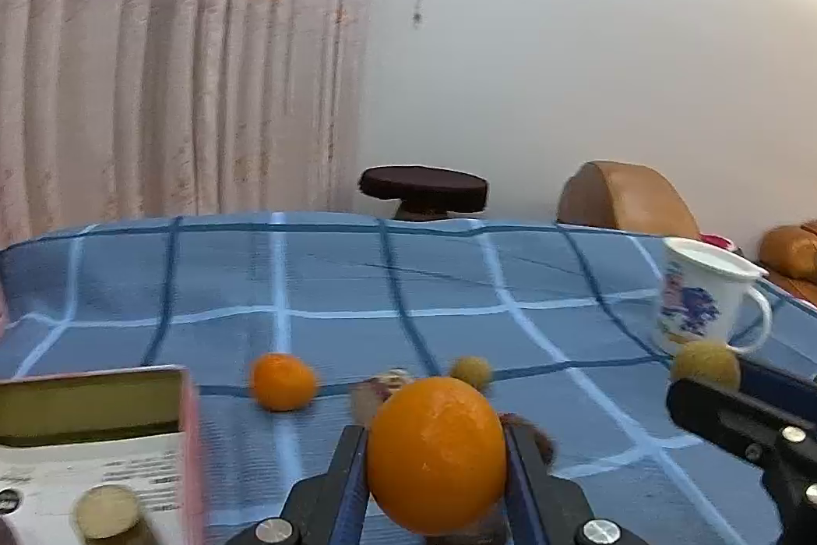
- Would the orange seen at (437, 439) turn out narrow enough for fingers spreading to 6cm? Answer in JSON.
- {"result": true}
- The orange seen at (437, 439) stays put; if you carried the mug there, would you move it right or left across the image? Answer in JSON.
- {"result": "left"}
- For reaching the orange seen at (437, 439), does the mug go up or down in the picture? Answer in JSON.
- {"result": "down"}
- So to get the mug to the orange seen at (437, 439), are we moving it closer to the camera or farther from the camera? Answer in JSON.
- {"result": "closer"}
